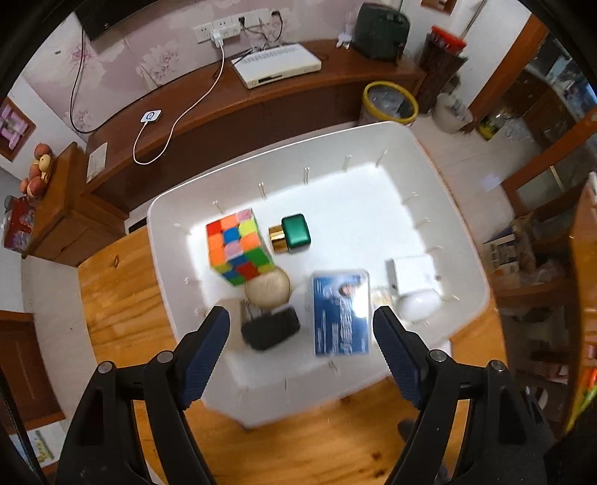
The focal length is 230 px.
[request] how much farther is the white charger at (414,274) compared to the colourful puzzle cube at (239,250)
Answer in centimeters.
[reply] 3.6
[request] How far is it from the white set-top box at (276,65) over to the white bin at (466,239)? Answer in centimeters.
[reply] 86.5
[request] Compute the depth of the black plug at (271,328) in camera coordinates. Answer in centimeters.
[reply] 21.0
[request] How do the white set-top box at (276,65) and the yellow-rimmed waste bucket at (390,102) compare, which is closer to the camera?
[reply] white set-top box
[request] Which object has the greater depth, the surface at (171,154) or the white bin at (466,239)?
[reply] surface at (171,154)
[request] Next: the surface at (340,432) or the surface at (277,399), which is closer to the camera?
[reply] surface at (277,399)
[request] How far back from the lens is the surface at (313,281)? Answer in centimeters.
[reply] 21.0
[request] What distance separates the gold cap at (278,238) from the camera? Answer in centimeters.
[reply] 23.9
